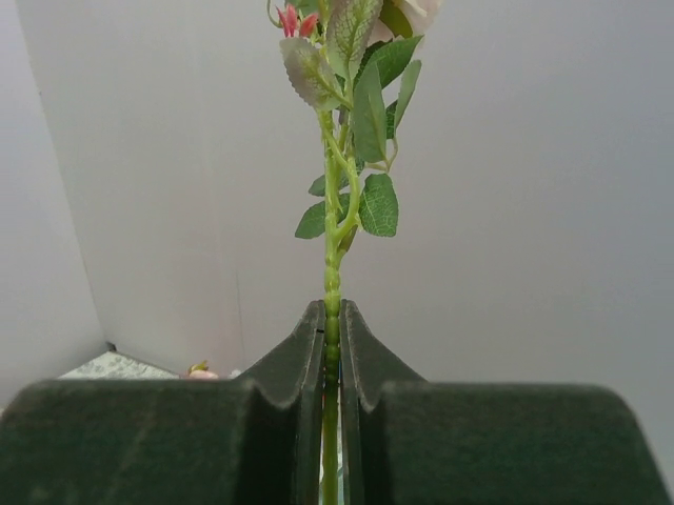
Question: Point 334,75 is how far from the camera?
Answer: 141 mm.

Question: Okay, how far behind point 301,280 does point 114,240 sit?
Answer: 181 mm.

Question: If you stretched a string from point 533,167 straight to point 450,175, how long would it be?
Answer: 84 mm.

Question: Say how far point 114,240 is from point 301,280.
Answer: 417 mm.

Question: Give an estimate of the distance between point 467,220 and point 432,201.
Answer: 44 mm.

